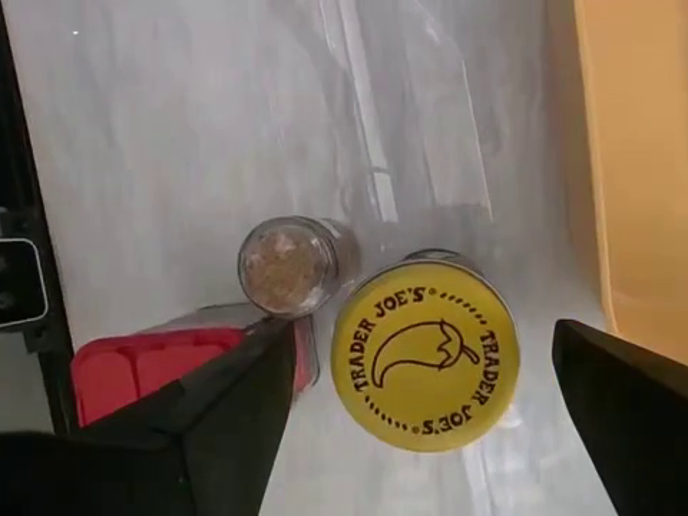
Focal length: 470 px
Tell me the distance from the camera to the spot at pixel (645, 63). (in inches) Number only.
7.5
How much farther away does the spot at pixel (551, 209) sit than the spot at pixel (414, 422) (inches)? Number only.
3.6
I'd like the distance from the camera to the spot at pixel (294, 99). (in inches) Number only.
9.2
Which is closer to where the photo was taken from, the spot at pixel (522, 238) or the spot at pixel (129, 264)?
spot at pixel (522, 238)
